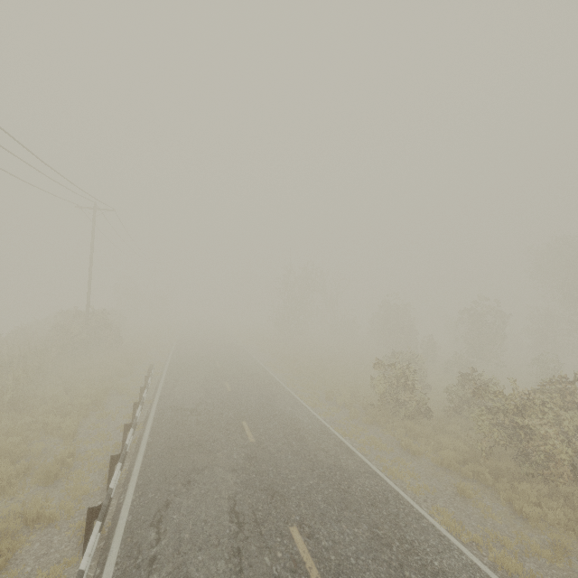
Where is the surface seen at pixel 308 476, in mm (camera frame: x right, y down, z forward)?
(578, 5578, 8602)

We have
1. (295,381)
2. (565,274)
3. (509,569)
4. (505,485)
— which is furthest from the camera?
(565,274)

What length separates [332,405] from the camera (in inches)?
625

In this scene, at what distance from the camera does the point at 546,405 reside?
10.2 meters

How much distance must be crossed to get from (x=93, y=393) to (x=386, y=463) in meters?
12.9

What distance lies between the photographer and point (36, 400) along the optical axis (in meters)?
12.5

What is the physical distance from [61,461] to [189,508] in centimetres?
463

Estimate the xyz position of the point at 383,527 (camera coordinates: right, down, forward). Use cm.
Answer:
(224, 566, 685)

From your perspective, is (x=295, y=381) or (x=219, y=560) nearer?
(x=219, y=560)

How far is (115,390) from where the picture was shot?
15.4 m

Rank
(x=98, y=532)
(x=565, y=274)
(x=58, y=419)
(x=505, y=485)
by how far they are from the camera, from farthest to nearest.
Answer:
1. (x=565, y=274)
2. (x=58, y=419)
3. (x=505, y=485)
4. (x=98, y=532)

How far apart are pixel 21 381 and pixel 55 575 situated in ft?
33.8

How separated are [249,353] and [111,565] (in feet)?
75.3

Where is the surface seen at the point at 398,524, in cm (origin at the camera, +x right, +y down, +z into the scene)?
(267, 572, 703)

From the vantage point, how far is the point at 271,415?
12969 mm

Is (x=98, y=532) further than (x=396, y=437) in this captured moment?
No

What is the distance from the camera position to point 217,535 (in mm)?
6227

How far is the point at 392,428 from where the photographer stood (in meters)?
13.4

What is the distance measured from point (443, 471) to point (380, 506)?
380 cm

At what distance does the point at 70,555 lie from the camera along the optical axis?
5766 millimetres

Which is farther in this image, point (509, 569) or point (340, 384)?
point (340, 384)

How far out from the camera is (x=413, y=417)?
45.6 feet
